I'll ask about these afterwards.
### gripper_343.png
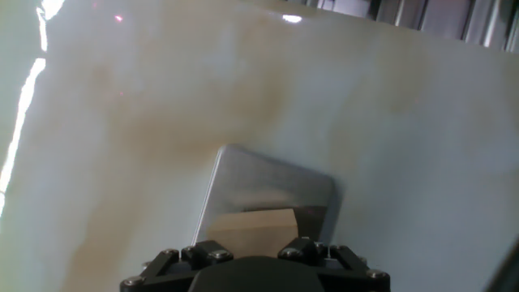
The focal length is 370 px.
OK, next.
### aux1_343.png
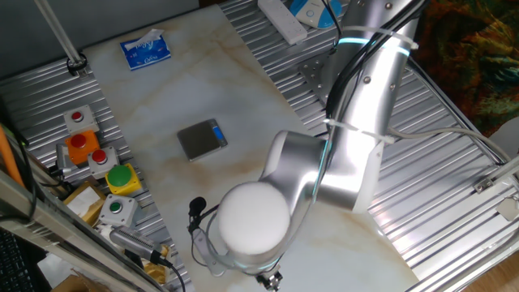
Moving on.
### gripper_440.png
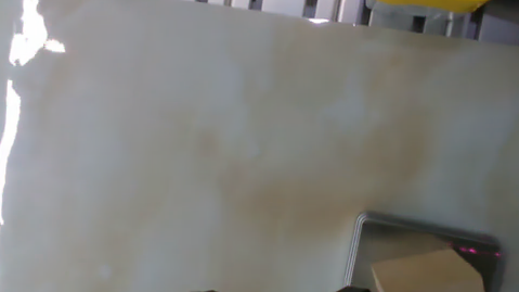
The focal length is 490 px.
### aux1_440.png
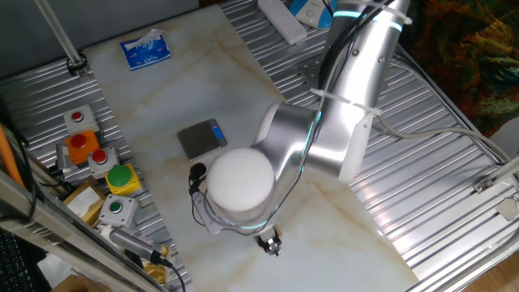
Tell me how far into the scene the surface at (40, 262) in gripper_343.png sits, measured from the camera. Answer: I'd estimate 33.5 cm.
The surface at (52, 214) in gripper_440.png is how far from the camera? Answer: It's 38.9 cm away.
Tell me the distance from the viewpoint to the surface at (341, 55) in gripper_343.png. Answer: I'd estimate 32.6 cm.
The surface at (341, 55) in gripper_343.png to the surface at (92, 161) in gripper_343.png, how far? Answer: 24.2 cm or so.
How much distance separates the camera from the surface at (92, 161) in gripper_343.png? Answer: It's about 33.2 cm away.
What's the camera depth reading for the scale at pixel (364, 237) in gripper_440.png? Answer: Estimated at 36.1 cm.
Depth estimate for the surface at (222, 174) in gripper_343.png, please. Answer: That's 32.2 cm.
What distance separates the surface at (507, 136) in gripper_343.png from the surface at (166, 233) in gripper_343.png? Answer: Around 31.5 cm, point to point.
